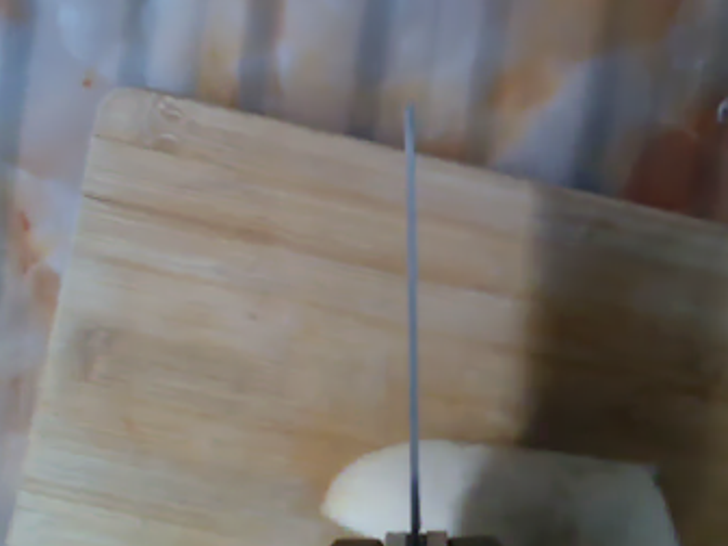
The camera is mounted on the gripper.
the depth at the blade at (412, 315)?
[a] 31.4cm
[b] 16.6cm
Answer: a
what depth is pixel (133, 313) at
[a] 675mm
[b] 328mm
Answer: b
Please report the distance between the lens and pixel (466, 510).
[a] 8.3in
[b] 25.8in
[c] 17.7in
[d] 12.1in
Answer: d
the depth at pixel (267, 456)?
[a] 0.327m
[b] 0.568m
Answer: a
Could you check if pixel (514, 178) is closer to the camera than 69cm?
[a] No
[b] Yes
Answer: b
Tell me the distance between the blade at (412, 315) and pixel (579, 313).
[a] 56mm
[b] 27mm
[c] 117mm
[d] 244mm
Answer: a
